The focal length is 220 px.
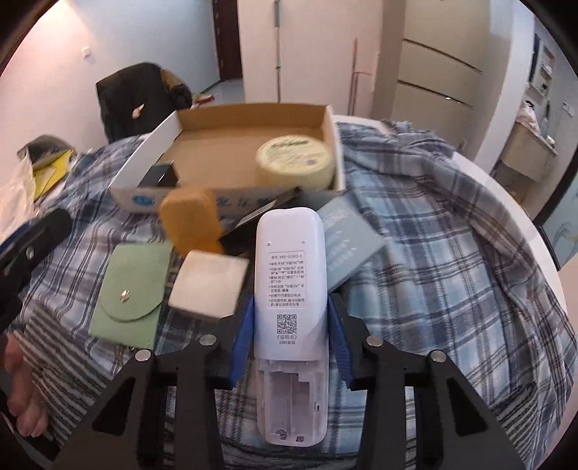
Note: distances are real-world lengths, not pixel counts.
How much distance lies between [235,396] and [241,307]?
7.0 cm

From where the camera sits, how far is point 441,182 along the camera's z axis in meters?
0.20

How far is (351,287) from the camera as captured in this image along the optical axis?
15.9cm

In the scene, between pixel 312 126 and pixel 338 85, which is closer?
pixel 312 126

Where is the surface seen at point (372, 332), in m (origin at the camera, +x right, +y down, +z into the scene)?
(0.059, 0.063, 0.137)

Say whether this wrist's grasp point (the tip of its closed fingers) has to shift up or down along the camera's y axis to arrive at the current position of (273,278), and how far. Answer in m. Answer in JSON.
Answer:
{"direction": "up", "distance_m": 0.018}

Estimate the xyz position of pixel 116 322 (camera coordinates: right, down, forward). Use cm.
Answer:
(-13.3, 6.3, 12.5)

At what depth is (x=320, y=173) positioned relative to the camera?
0.563ft

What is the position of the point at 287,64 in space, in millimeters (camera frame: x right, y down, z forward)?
(-4, -1199, 1161)

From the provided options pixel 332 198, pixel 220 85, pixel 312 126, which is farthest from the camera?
pixel 220 85

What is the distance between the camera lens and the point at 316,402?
3.46 inches

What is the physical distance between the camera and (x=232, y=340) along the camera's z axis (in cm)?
7.9

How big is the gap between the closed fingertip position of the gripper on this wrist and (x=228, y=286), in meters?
0.04

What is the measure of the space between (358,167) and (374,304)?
0.568ft

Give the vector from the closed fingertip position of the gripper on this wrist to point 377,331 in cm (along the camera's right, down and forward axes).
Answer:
(6.2, 2.6, 0.8)

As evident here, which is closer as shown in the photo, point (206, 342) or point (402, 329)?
point (206, 342)

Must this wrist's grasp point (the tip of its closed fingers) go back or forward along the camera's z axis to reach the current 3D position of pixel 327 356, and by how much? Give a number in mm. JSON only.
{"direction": "back", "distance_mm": 29}

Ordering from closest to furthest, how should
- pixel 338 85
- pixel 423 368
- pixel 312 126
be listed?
pixel 423 368 < pixel 312 126 < pixel 338 85

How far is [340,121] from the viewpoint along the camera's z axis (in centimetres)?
34.3

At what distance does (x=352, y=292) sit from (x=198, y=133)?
31.2 cm

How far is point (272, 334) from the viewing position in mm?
102

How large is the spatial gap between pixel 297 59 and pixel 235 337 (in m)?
1.64

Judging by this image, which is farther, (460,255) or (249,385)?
(460,255)

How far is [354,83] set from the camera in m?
1.06

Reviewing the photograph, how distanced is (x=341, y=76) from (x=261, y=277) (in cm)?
161.8

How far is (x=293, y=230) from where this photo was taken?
0.12 meters

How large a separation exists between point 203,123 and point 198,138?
31 millimetres
